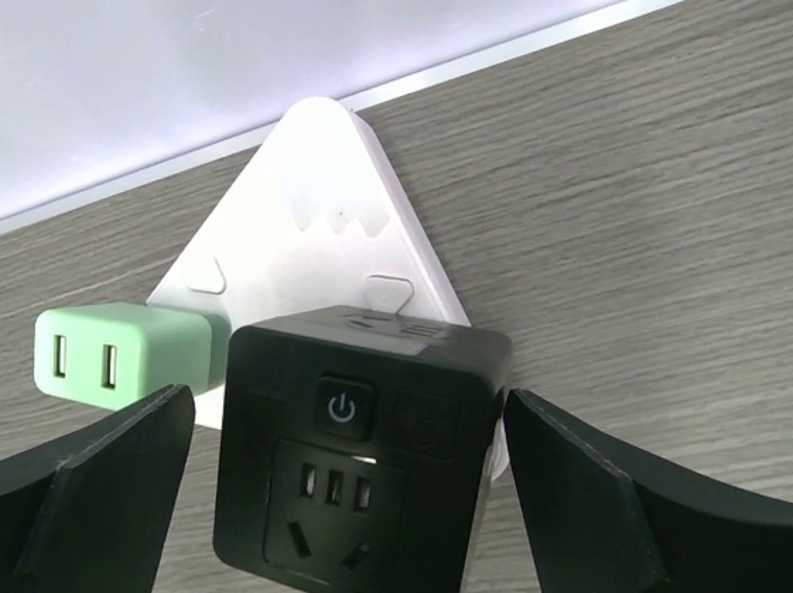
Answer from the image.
Suppose a light puff of air blows the green plug at (106, 356) slightly toward the camera's right. Do the green plug at (106, 356) and the black plug at (363, 412) end up further apart or closer together?
Answer:
closer together
From the camera's view, does putting your hand on the right side of the black plug at (363, 412) and pushing move the black plug at (363, 412) toward the green plug at (106, 356)?
Answer:
yes
